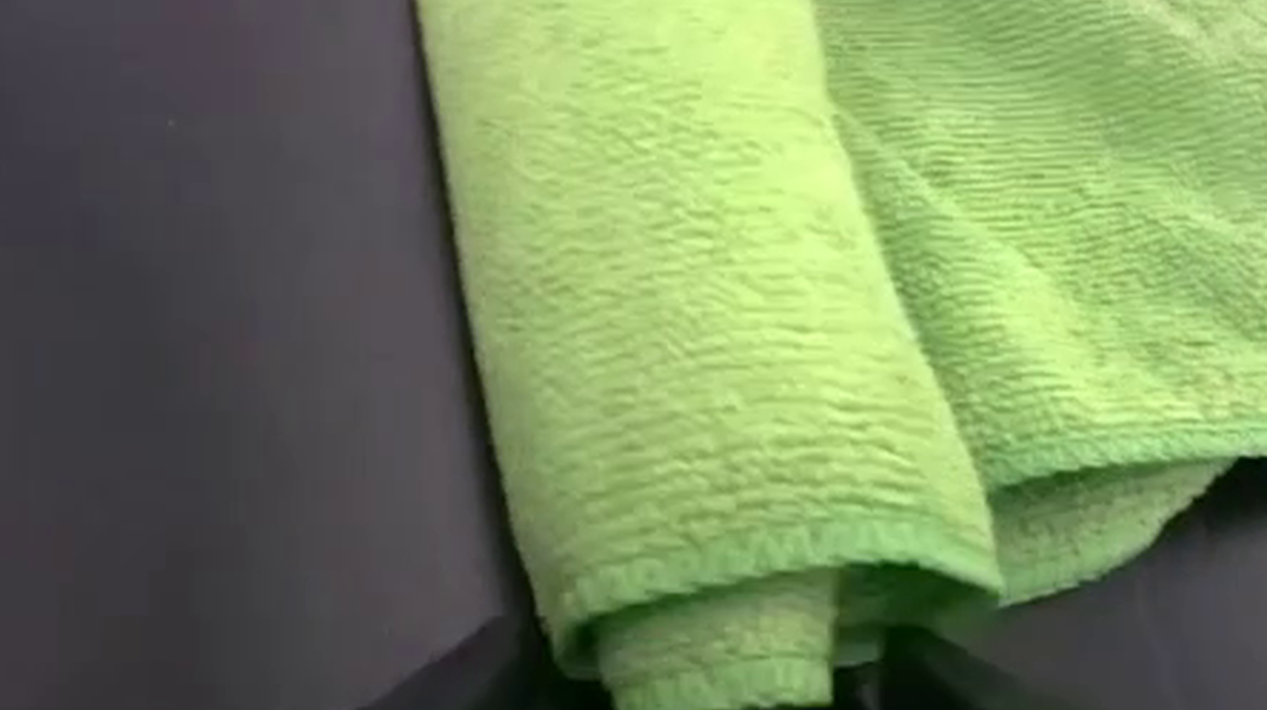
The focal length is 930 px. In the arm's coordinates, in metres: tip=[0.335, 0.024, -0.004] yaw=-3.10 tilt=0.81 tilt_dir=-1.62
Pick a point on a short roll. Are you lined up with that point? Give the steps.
Short roll: pixel (680, 406)
Where the gripper would land, going straight down: (716, 652)
Offset right in the image ≈ -0.007 m
Offset up in the image ≈ 0.020 m
Image right, in the arm's axes = (cos(yaw), sin(yaw)) = (cos(-3.10), sin(-3.10)) = (-0.999, -0.042)
Image up, in the arm's axes = (-sin(yaw), cos(yaw)) = (0.042, -0.999)
Move = offset right * image right + offset up * image up = -0.007 * (-0.999, -0.042) + 0.020 * (0.042, -0.999) = (0.008, -0.020) m
Goal = tip + move = (0.335, 0.024) + (0.008, -0.020) = (0.343, 0.004) m
Length of the move = sqrt(0.008^2 + (-0.020)^2) = 0.022 m
Lined up (within 0.02 m)? 0.022 >= 0.02, so no
